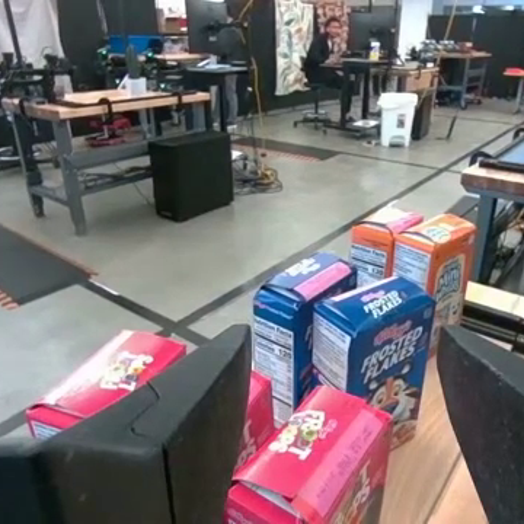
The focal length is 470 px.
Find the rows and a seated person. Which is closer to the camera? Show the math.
Rows: at (342, 350), depth: about 28.6 cm
Seated person: at (328, 45), depth: about 588.4 cm
Compare the depths: 28.6 < 588.4
Answer: rows
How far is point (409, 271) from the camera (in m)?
0.411
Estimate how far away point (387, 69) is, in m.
5.967
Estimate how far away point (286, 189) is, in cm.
428.6
